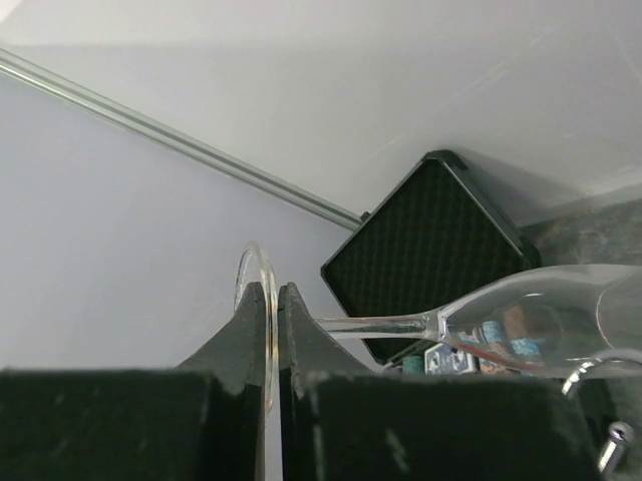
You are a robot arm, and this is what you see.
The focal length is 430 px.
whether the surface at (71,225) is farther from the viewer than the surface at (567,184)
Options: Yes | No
Yes
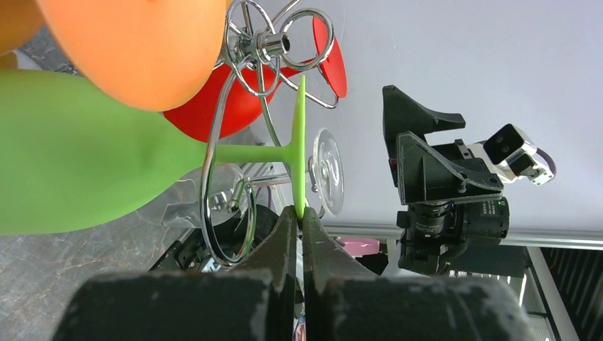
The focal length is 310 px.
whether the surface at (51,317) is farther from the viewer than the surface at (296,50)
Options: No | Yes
No
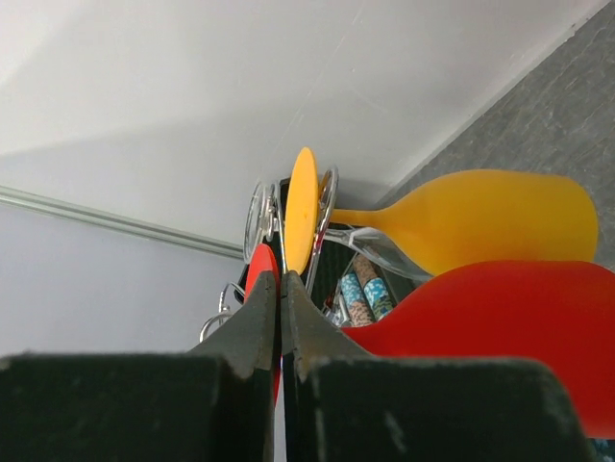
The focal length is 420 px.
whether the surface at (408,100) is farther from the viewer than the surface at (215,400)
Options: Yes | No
Yes
